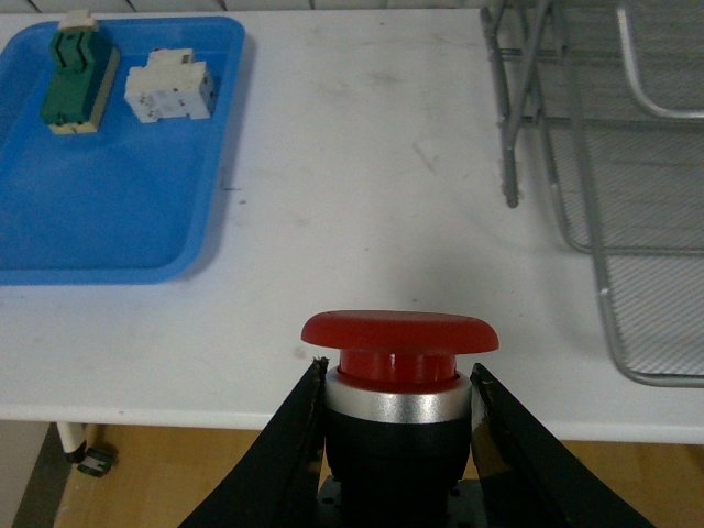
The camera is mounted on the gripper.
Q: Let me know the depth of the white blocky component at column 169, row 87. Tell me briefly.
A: 43.9 centimetres from the camera.
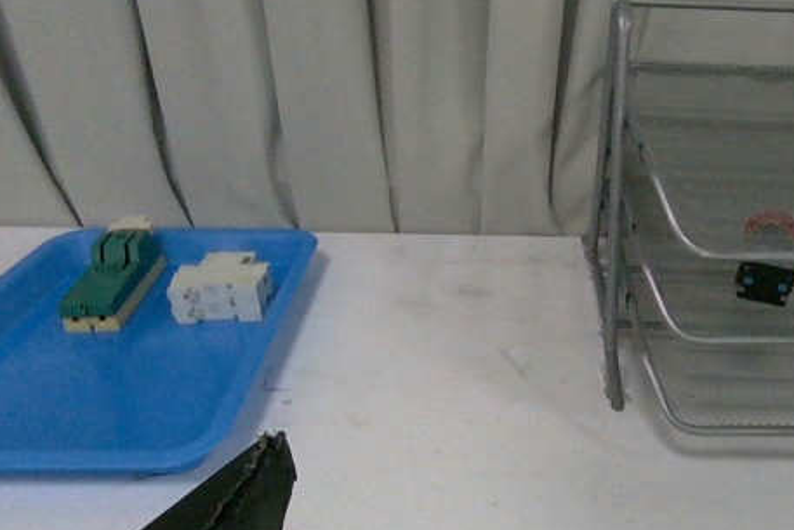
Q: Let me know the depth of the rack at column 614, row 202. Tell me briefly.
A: 50.4 centimetres from the camera.
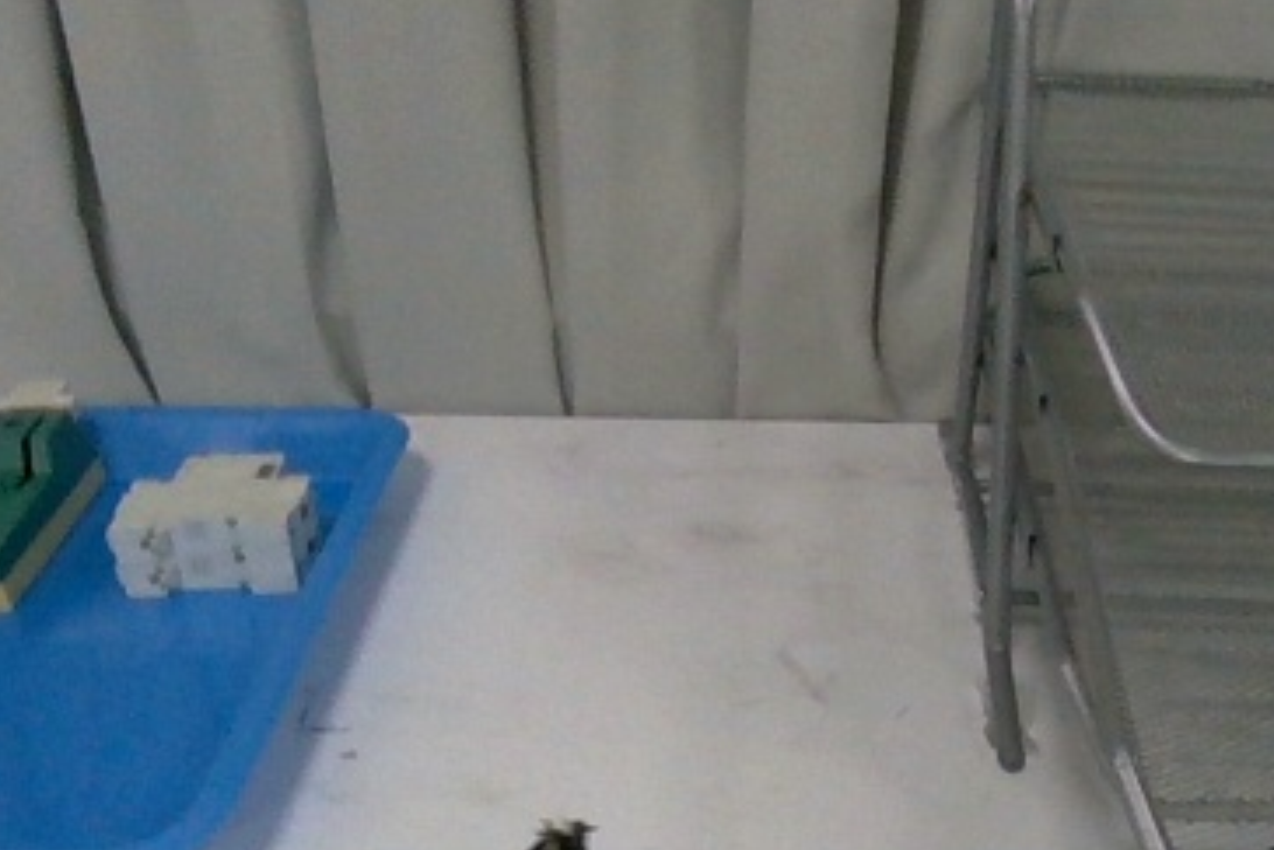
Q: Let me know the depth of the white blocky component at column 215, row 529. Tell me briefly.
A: 59.3 centimetres from the camera.
